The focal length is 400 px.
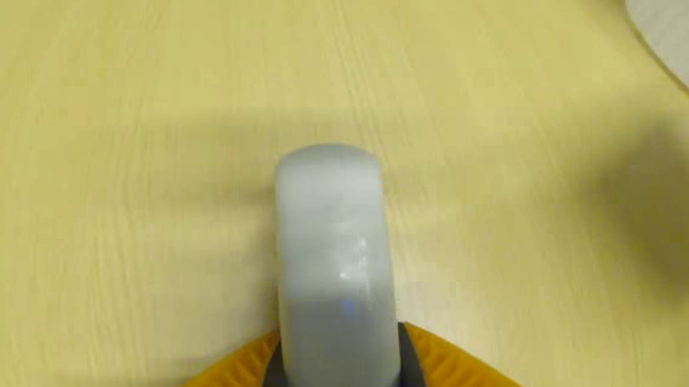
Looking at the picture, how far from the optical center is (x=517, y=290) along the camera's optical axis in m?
0.170

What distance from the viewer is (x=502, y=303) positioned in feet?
0.549

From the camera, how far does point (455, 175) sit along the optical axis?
189 millimetres

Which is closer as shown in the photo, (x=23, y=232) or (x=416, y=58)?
(x=23, y=232)

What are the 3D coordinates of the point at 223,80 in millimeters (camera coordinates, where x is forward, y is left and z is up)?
(195, 66, 69)

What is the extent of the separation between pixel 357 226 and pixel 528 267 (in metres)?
0.102

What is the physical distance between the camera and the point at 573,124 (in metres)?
0.211

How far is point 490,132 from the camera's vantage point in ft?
0.660

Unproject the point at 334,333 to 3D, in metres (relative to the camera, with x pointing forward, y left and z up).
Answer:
(0.116, 0.003, -0.051)

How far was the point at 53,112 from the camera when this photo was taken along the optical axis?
177 mm

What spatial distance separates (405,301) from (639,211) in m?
0.166

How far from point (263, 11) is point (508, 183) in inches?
7.40

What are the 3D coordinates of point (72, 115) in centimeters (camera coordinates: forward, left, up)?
(17.8, 15.6, 4.7)

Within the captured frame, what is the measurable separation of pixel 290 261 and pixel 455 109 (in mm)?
135

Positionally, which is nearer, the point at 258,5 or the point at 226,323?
the point at 226,323

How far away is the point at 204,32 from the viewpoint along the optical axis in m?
0.207

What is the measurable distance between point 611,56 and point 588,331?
24.2cm

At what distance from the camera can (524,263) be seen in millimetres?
176

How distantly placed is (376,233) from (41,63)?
0.248m

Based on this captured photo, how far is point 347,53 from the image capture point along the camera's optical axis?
210 mm
